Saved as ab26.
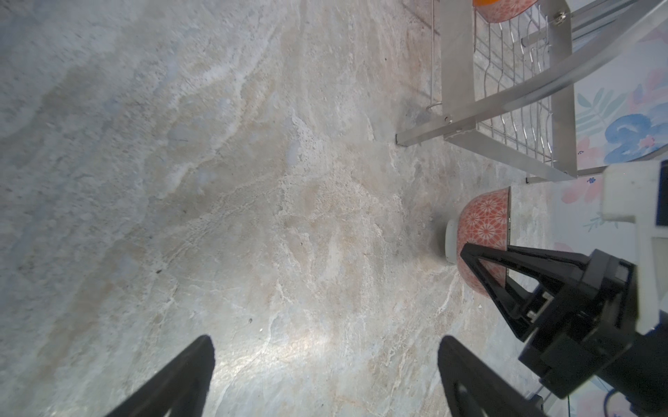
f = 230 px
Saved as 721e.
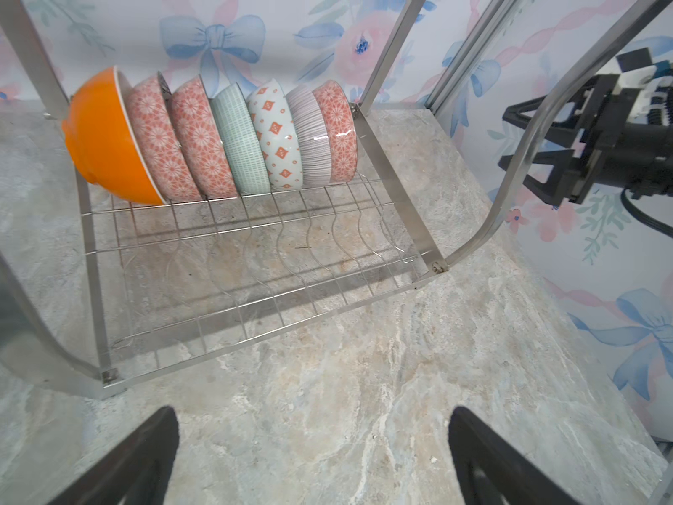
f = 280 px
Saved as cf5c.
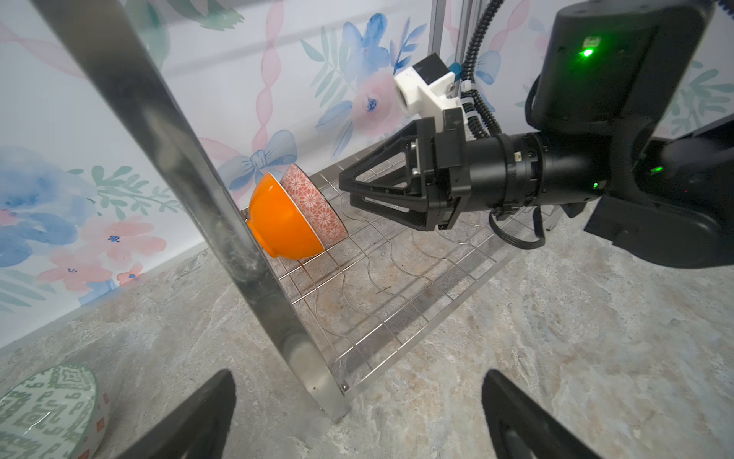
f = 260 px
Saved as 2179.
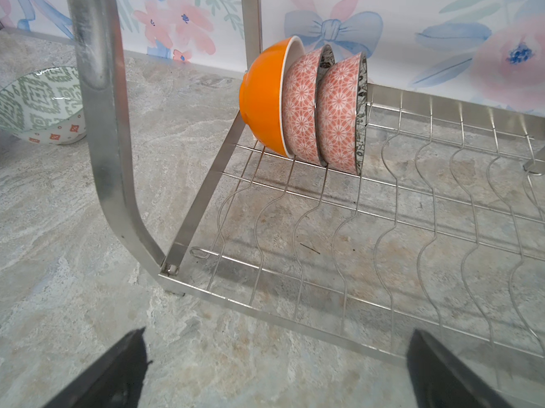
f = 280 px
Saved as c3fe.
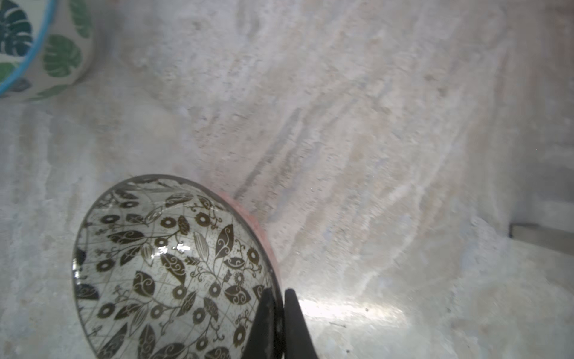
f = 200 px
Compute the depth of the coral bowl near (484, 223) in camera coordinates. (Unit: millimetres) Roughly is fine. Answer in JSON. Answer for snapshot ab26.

{"estimate_mm": 221}

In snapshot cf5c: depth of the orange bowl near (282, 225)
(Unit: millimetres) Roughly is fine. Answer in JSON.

{"estimate_mm": 288}

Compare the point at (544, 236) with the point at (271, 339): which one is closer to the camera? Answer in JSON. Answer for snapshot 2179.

{"estimate": "point at (271, 339)"}

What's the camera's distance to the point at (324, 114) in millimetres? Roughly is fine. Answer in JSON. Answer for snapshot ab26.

{"estimate_mm": 202}

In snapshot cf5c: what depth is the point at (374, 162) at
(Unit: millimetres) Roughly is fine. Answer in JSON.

{"estimate_mm": 211}

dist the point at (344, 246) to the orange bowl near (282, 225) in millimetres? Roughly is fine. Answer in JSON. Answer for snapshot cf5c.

{"estimate_mm": 137}

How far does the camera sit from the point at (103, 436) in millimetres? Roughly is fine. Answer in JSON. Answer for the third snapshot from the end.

{"estimate_mm": 250}

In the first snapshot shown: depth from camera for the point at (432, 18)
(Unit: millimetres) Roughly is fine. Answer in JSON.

{"estimate_mm": 297}

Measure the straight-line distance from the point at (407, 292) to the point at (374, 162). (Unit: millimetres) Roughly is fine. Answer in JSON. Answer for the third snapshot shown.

{"estimate_mm": 194}

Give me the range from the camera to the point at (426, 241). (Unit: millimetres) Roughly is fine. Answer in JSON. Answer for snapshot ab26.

{"estimate_mm": 276}

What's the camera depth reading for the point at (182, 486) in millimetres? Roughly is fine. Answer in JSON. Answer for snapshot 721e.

{"estimate_mm": 230}

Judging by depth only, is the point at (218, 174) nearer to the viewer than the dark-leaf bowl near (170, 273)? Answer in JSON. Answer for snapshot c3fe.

{"estimate": false}

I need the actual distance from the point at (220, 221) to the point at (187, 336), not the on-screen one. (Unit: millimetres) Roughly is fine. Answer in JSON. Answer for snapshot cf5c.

{"estimate_mm": 294}

